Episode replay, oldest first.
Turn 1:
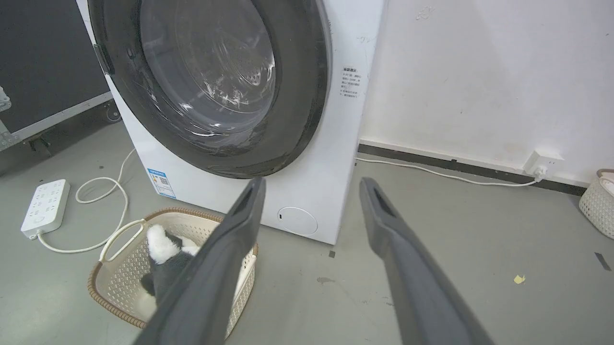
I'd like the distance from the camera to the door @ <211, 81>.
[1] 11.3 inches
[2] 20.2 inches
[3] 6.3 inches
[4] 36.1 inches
[2]
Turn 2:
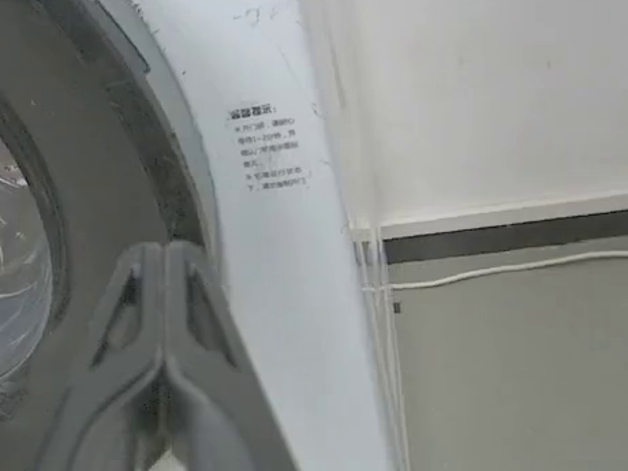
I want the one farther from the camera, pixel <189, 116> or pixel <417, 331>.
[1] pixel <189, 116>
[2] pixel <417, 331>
[2]
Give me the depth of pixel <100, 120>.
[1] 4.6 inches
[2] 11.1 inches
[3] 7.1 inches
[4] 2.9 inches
[2]
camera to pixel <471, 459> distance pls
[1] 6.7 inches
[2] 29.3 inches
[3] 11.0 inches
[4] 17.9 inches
[2]
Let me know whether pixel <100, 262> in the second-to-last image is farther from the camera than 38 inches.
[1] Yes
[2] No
[2]
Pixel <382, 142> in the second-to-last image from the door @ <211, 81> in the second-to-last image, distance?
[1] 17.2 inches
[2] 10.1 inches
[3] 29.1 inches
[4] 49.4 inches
[3]
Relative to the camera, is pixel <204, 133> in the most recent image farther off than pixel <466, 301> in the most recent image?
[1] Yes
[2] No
[2]
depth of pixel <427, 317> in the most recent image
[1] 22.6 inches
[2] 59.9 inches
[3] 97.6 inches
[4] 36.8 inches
[4]
